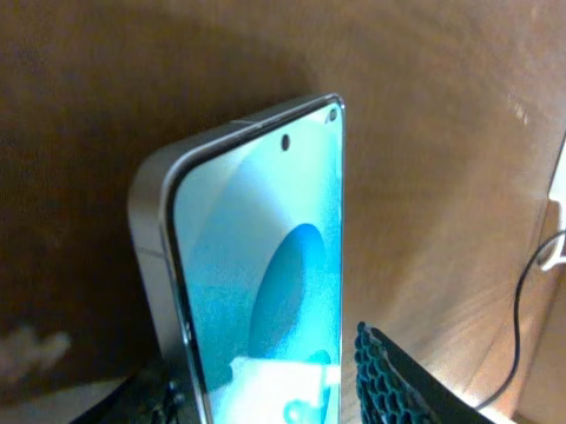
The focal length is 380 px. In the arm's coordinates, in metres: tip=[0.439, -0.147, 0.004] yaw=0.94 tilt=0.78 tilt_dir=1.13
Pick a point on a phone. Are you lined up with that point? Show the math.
Phone: at (236, 200)
Where the gripper would land, going straight down: (272, 343)
Error right in the image ≈ -0.011 m
Error up in the image ≈ 0.040 m
Image right, in the arm's axes = (cos(yaw), sin(yaw)) = (cos(0.94), sin(0.94)) = (0.590, 0.808)
Image up, in the arm's axes = (-sin(yaw), cos(yaw)) = (-0.808, 0.590)
Move = error right · image right + error up · image up = -0.011 · (0.590, 0.808) + 0.040 · (-0.808, 0.590) = (-0.039, 0.015) m
Goal = tip + move = (0.439, -0.147) + (-0.039, 0.015) = (0.400, -0.132) m
Length of the move = √((-0.039)² + 0.015²) = 0.042 m
Lined up (within 0.02 m)? 0.042 ≥ 0.02, so no
